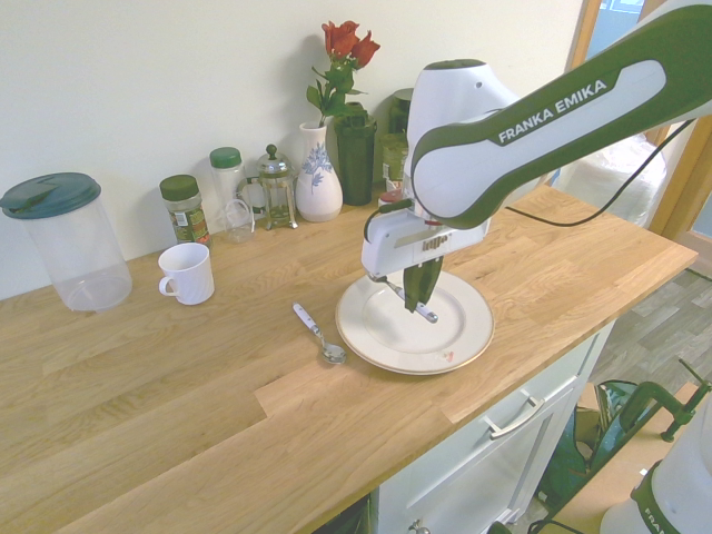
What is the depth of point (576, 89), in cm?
30.7
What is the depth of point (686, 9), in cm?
26.7
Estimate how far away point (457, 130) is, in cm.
37.8
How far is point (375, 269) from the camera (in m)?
0.562
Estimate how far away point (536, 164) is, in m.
0.341
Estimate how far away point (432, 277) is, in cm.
64.2
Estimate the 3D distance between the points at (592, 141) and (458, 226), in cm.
13.4
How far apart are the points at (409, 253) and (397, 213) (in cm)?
6.0
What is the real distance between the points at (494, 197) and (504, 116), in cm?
6.6
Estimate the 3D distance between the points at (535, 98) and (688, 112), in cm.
9.6
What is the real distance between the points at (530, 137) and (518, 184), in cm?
3.9
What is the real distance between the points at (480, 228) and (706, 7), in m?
0.379
